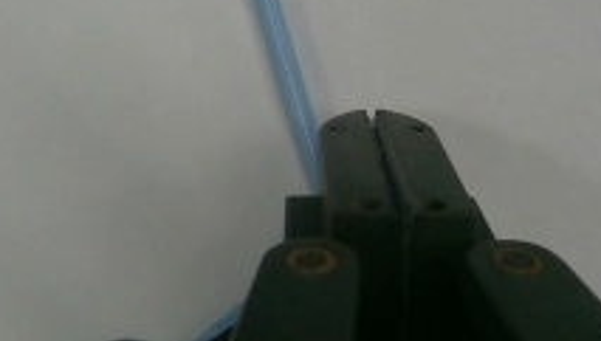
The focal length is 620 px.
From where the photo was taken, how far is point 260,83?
4.60 inches

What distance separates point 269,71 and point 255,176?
0.020 metres

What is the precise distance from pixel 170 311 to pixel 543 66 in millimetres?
82

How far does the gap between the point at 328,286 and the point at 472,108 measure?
0.059 m

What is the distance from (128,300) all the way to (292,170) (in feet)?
0.127

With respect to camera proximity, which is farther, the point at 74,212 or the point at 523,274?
the point at 74,212

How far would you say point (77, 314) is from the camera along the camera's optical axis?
0.117 m

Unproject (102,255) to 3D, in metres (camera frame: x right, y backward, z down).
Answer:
(-0.037, -0.117, 0.016)

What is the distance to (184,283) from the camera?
114mm

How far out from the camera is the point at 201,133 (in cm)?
11.7

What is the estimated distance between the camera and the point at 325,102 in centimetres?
11.5

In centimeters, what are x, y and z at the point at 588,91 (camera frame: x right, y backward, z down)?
(5.2, -10.9, -1.4)

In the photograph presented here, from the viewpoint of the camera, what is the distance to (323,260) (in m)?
0.071

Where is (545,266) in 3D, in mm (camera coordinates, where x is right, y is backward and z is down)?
(27, -68, 11)

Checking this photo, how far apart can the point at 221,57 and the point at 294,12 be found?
0.66 inches

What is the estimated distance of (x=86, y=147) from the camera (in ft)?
0.394

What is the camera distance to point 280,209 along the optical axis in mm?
113

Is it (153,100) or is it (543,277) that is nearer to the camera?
(543,277)

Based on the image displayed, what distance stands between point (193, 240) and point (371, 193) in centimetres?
4.8

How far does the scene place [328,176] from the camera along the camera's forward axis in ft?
0.268

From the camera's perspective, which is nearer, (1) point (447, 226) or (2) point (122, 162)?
(1) point (447, 226)
